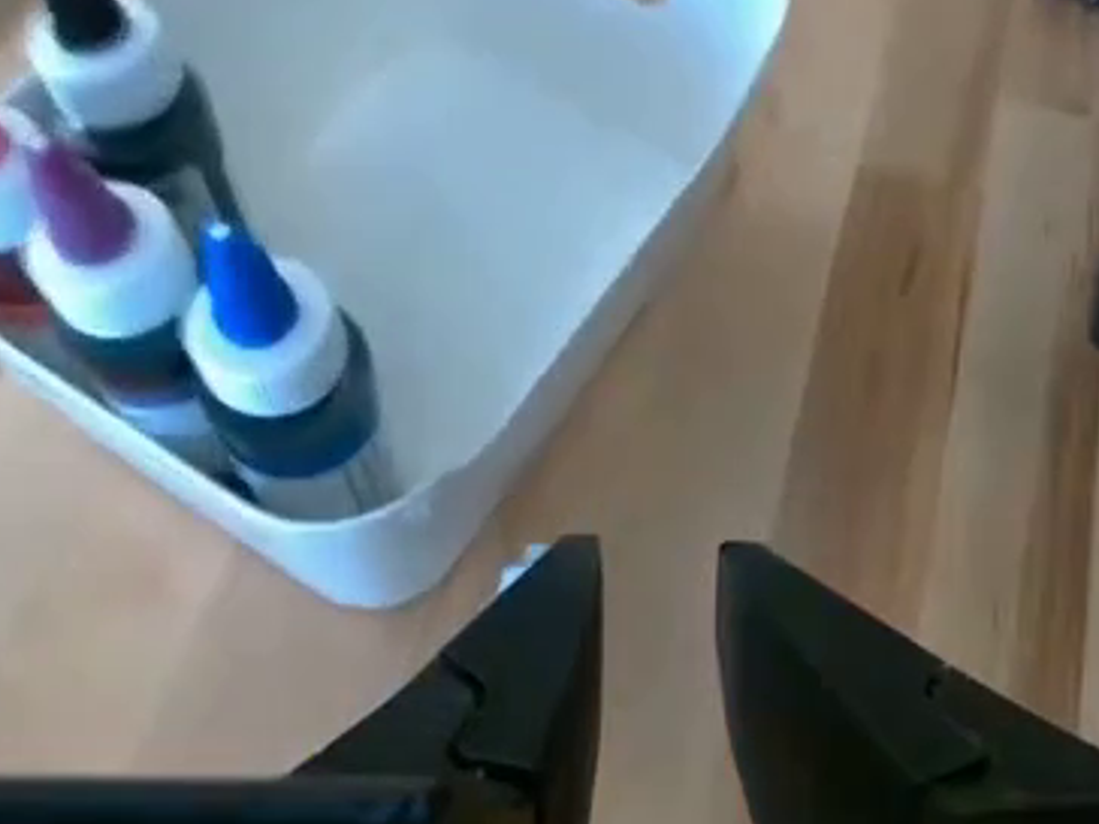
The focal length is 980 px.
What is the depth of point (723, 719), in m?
0.25
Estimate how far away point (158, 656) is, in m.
0.25
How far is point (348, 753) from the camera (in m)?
0.06
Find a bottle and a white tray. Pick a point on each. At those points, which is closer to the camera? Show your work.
Bottle: at (273, 339), depth ≈ 17.4 cm
White tray: at (475, 110), depth ≈ 33.2 cm
Comparison: 17.4 < 33.2
Answer: bottle
